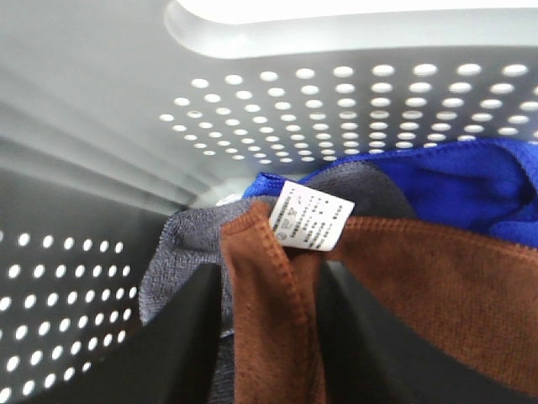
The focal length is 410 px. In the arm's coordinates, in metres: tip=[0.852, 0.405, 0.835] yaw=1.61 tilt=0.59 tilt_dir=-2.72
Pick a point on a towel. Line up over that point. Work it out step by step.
Towel: at (404, 294)
Spot straight below the gripper: (267, 292)
Offset right in the image ≈ 0.040 m
Offset up in the image ≈ -0.002 m
Image right, in the arm's axes = (cos(yaw), sin(yaw)) = (cos(1.61), sin(1.61)) = (-0.039, 0.999)
Image up, in the arm's axes = (-sin(yaw), cos(yaw)) = (-0.999, -0.039)
Move = offset right × image right + offset up × image up = 0.040 × (-0.039, 0.999) + (-0.002) × (-0.999, -0.039) = (0.000, 0.040) m
New position = tip + move = (0.852, 0.405) + (0.000, 0.040) = (0.852, 0.445) m
Distance to move = √(0.000² + 0.040²) = 0.040 m
Lined up before the move (within 0.02 m)? 0.040 ≥ 0.02, so no
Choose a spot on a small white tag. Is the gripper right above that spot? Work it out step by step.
Small white tag: at (311, 216)
Spot straight below the gripper: (267, 292)
Offset right in the image ≈ 0.010 m
Offset up in the image ≈ 0.025 m
Image right, in the arm's axes = (cos(yaw), sin(yaw)) = (cos(1.61), sin(1.61)) = (-0.039, 0.999)
Image up, in the arm's axes = (-sin(yaw), cos(yaw)) = (-0.999, -0.039)
Move = offset right × image right + offset up × image up = 0.010 × (-0.039, 0.999) + 0.025 × (-0.999, -0.039) = (-0.025, 0.009) m
New position = tip + move = (0.852, 0.405) + (-0.025, 0.009) = (0.827, 0.414) m
Distance to move = √((-0.025)² + 0.009²) = 0.027 m
Lined up (within 0.02 m)? 0.027 ≥ 0.02, so no
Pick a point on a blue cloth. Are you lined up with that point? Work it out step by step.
Blue cloth: at (454, 180)
Spot straight below the gripper: (267, 292)
Offset right in the image ≈ 0.065 m
Offset up in the image ≈ 0.041 m
Image right, in the arm's axes = (cos(yaw), sin(yaw)) = (cos(1.61), sin(1.61)) = (-0.039, 0.999)
Image up, in the arm's axes = (-sin(yaw), cos(yaw)) = (-0.999, -0.039)
Move = offset right × image right + offset up × image up = 0.065 × (-0.039, 0.999) + 0.041 × (-0.999, -0.039) = (-0.043, 0.063) m
New position = tip + move = (0.852, 0.405) + (-0.043, 0.063) = (0.809, 0.468) m
Distance to move = √((-0.043)² + 0.063²) = 0.076 m
Lined up (within 0.02 m)? 0.076 ≥ 0.02, so no
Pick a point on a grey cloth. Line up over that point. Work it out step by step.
Grey cloth: at (181, 252)
Spot straight below the gripper: (267, 292)
Offset right in the image ≈ -0.050 m
Offset up in the image ≈ 0.012 m
Image right, in the arm's axes = (cos(yaw), sin(yaw)) = (cos(1.61), sin(1.61)) = (-0.039, 0.999)
Image up, in the arm's axes = (-sin(yaw), cos(yaw)) = (-0.999, -0.039)
Move = offset right × image right + offset up × image up = -0.050 × (-0.039, 0.999) + 0.012 × (-0.999, -0.039) = (-0.010, -0.050) m
New position = tip + move = (0.852, 0.405) + (-0.010, -0.050) = (0.842, 0.355) m
Distance to move = √((-0.010)² + (-0.050)²) = 0.051 m
Lined up before the move (within 0.02 m)? 0.051 ≥ 0.02, so no
